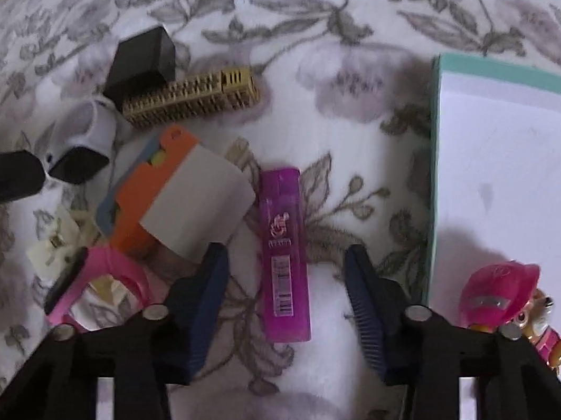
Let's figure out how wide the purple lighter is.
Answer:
roughly 1.9 centimeters
